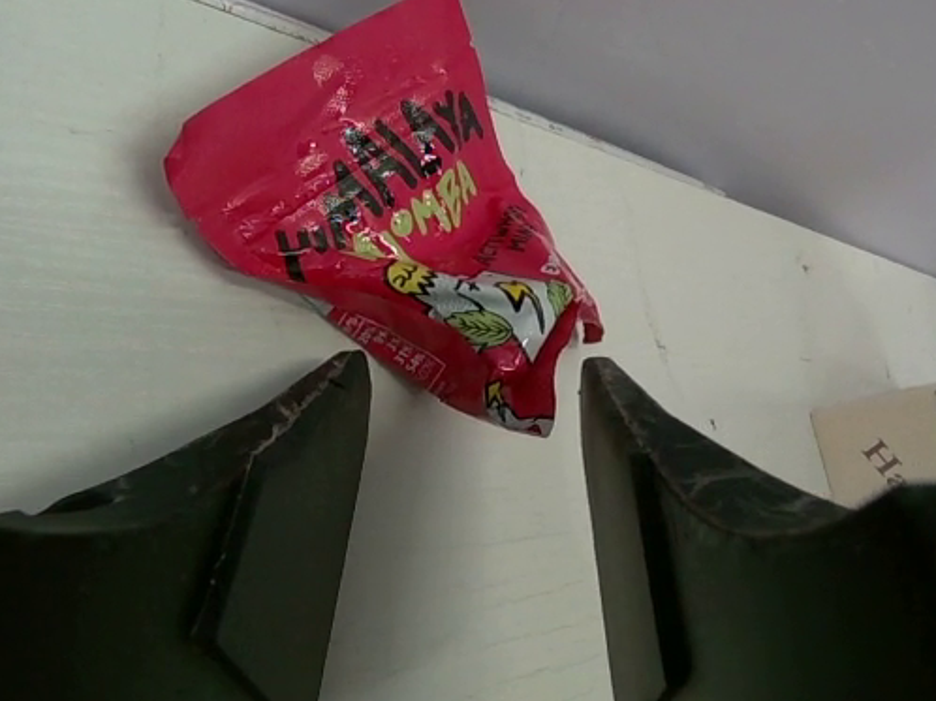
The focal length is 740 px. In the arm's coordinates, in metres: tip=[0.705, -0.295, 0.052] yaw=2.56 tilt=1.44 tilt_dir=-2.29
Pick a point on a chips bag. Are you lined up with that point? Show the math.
Chips bag: at (346, 179)
Where the gripper would land if lowered vertically: (470, 372)
Error right in the image ≈ -0.029 m
Error up in the image ≈ 0.038 m
Image right, in the arm's axes = (cos(yaw), sin(yaw)) = (cos(2.56), sin(2.56)) = (-0.836, 0.549)
Image up, in the arm's axes = (-sin(yaw), cos(yaw)) = (-0.549, -0.836)
Move = error right × image right + error up × image up = -0.029 × (-0.836, 0.549) + 0.038 × (-0.549, -0.836) = (0.003, -0.048) m
Goal = tip + move = (0.705, -0.295) + (0.003, -0.048) = (0.708, -0.343) m
Distance to move = √(0.003² + (-0.048)²) = 0.048 m
Lined up (within 0.02 m)? 0.048 ≥ 0.02, so no
